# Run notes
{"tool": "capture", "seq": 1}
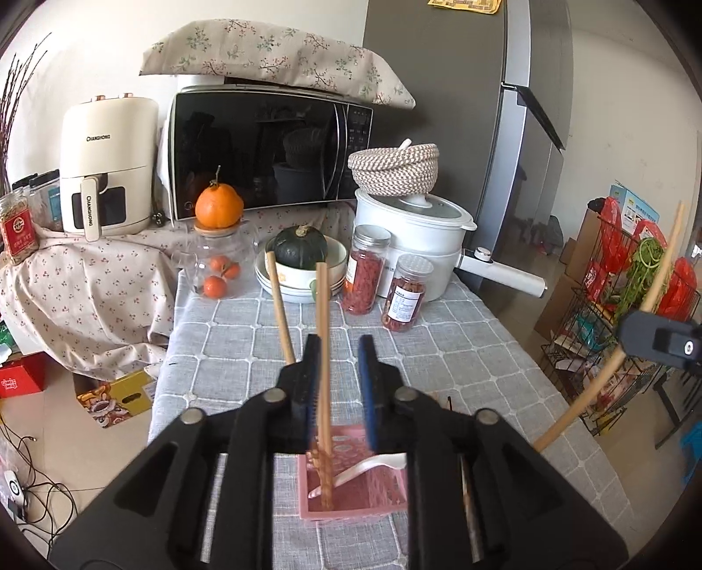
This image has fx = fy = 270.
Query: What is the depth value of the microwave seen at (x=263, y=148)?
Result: 47.1 cm
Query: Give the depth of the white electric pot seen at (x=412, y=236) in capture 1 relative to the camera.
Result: 42.1 cm
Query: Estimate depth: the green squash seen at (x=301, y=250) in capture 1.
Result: 44.9 cm
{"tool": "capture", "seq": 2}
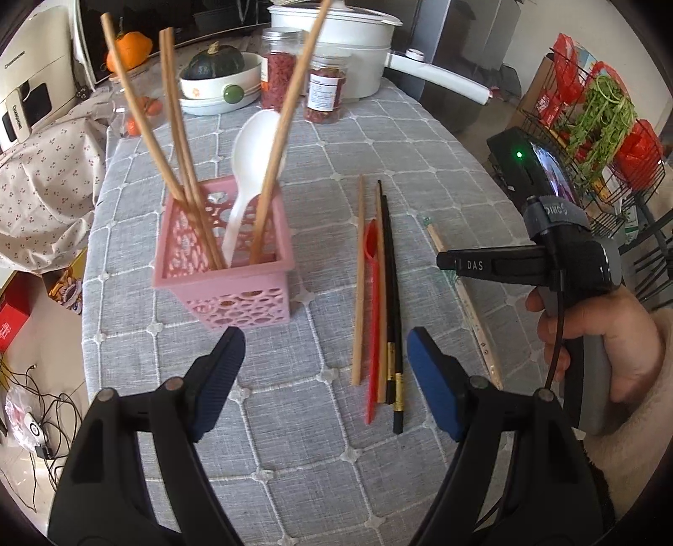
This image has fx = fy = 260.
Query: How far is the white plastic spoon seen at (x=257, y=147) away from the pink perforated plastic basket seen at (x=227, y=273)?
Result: 7.5 cm
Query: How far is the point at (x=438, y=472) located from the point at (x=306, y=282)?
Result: 21.1 cm
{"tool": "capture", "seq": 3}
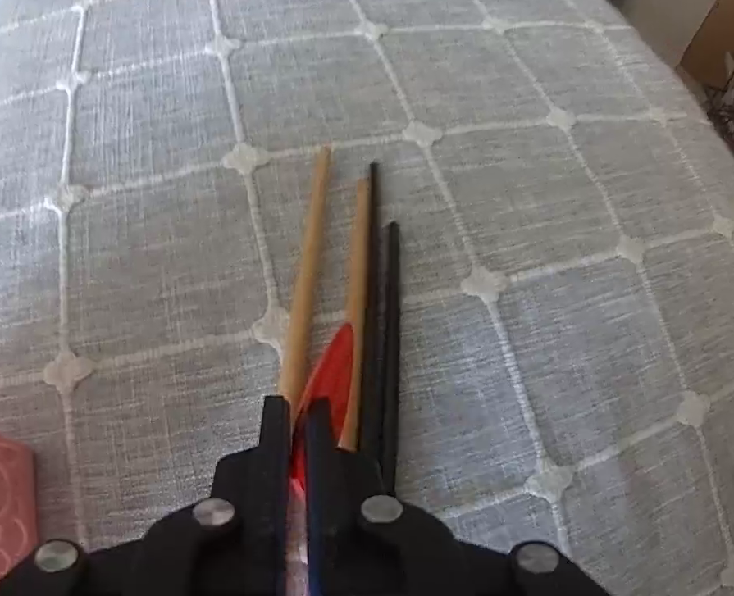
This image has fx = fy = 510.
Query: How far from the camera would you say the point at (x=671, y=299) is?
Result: 18.1 cm
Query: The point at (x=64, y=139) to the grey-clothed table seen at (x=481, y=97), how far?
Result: 18.3 cm
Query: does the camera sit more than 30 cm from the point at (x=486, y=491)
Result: no
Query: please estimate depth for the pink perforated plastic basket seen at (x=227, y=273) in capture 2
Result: 12.2 cm
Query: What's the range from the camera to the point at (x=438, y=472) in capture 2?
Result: 14.8 cm
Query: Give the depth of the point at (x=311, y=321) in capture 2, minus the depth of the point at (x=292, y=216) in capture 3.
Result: 3.8 cm
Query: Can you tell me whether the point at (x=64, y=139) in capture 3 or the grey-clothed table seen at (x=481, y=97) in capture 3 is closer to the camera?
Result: the point at (x=64, y=139) in capture 3
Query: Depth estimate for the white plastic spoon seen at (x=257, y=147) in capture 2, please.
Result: 13.7 cm
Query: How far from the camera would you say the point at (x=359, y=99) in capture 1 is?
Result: 50.8 cm
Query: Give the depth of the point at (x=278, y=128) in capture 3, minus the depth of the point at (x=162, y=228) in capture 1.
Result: -28.8 cm
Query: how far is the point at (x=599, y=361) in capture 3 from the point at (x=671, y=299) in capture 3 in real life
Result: 5.0 cm
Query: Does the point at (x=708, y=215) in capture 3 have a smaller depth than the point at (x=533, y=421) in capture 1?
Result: yes
